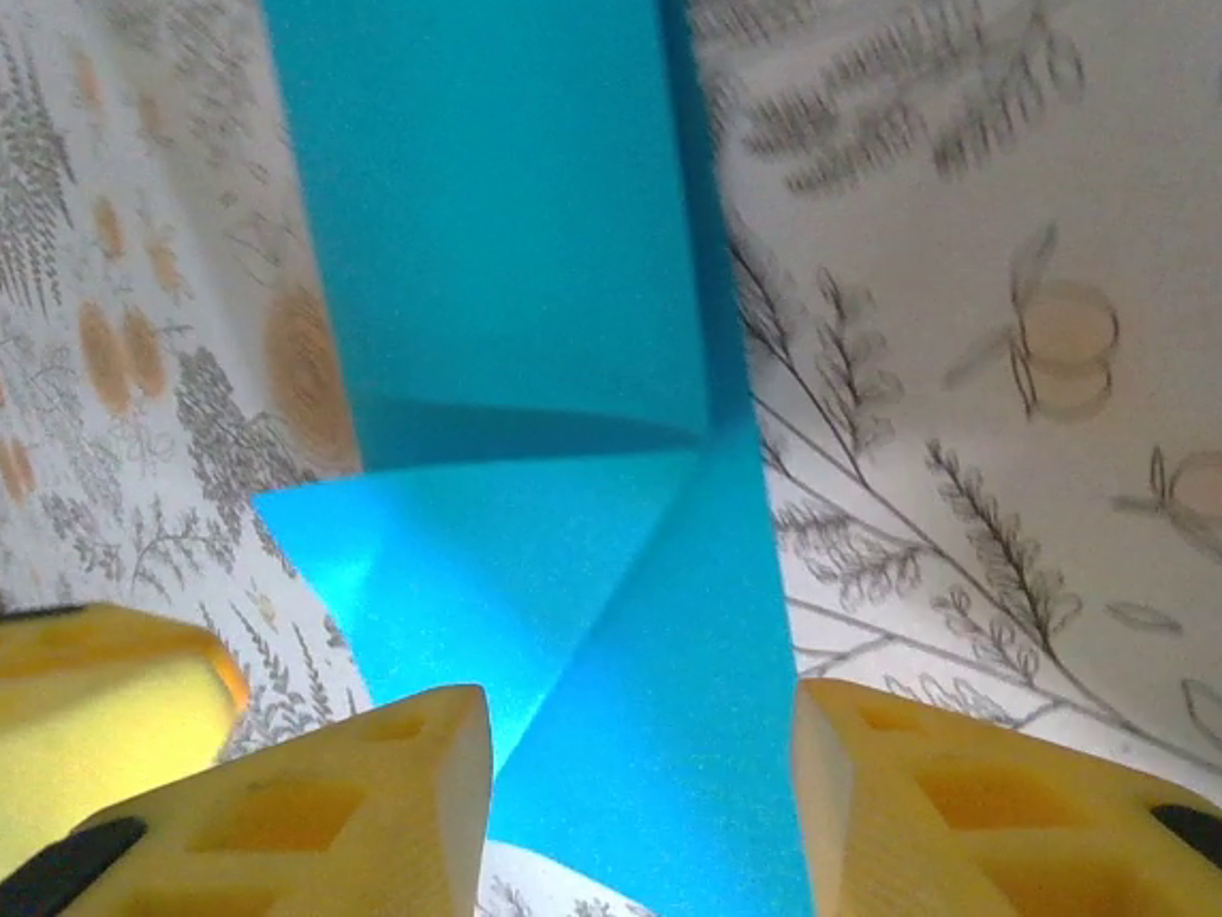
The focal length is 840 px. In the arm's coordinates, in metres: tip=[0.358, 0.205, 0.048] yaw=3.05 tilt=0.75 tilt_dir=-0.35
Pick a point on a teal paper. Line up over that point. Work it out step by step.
Teal paper: at (552, 541)
Spot straight below the gripper: (798, 608)
Gap right in the picture ≈ -0.047 m
Gap up in the picture ≈ -0.002 m
Picture right, in the arm's axes = (cos(yaw), sin(yaw)) = (cos(3.05), sin(3.05)) = (-0.996, 0.091)
Picture up, in the arm's axes = (-sin(yaw), cos(yaw)) = (-0.091, -0.996)
Move = gap right × picture right + gap up × picture up = -0.047 × (-0.996, 0.091) + (-0.002) × (-0.091, -0.996) = (0.047, -0.002) m
Target = tip + move = (0.358, 0.205) + (0.047, -0.002) = (0.405, 0.203) m
Length of the move = √(0.047² + (-0.002)²) = 0.047 m
Lined up before the move (within 0.02 m)? 0.047 ≥ 0.02, so no
